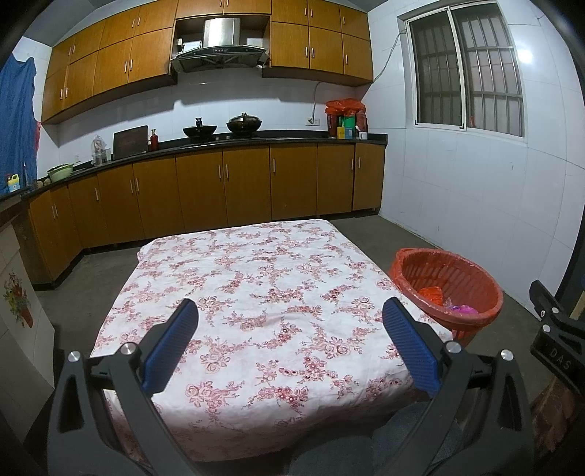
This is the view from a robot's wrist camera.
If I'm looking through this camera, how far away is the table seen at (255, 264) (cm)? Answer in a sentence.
The distance from the camera to the table seen at (255, 264) is 47.4 centimeters.

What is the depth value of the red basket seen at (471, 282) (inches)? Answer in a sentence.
The camera is separated from the red basket seen at (471, 282) by 17.2 inches.

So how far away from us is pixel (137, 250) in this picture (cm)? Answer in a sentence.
The depth of pixel (137, 250) is 159.2 centimeters.

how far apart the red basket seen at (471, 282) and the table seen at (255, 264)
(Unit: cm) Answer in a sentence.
The actual distance between the red basket seen at (471, 282) and the table seen at (255, 264) is close to 54.9 centimeters.

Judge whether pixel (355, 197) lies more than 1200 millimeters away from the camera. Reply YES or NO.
YES

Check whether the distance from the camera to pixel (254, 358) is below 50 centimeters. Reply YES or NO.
YES

